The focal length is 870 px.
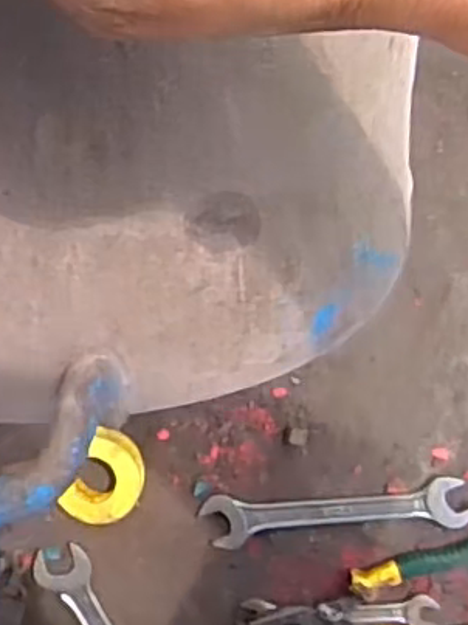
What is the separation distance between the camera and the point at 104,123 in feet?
0.749

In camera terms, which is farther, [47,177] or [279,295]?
[279,295]

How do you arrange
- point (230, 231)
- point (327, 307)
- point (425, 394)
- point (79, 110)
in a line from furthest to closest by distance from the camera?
point (425, 394), point (327, 307), point (230, 231), point (79, 110)

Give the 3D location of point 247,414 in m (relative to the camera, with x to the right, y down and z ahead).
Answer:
(0.010, 0.076, 0.657)

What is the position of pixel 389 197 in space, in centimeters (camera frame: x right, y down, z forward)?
(5.4, -4.0, 30.4)

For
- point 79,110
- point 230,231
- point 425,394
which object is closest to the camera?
point 79,110

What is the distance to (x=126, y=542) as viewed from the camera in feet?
2.233

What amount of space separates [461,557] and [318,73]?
1.591 feet

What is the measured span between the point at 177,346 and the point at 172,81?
0.250 ft

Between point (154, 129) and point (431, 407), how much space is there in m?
0.448

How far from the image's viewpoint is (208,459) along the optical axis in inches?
26.24

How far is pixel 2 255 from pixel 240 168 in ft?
0.233

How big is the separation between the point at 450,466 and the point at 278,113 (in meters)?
0.447

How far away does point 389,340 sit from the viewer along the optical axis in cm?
63.7

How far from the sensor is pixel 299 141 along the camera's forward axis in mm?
259

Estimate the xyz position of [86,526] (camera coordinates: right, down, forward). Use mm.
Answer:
(-114, 164, 678)

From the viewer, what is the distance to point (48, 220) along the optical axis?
0.230m

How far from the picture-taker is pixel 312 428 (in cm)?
65.3

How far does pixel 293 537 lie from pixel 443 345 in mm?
182

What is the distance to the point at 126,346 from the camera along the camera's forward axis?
0.248 metres

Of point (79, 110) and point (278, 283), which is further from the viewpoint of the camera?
point (278, 283)

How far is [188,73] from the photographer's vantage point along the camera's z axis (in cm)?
23.4

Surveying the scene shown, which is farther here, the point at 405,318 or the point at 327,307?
the point at 405,318
